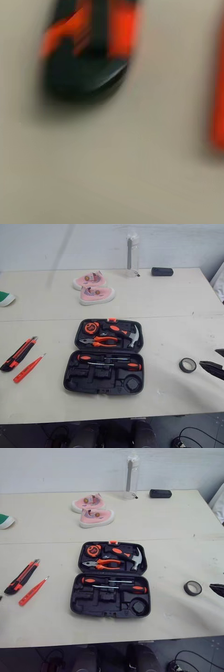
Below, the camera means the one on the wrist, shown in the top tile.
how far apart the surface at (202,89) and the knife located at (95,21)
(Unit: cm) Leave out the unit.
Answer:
5.1
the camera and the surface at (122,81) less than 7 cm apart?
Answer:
no
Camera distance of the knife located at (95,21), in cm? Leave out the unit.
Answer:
17.3
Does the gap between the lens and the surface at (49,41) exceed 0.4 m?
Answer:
no
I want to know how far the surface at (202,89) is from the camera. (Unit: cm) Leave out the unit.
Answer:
17.3
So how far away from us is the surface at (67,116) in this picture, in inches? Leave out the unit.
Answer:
6.5
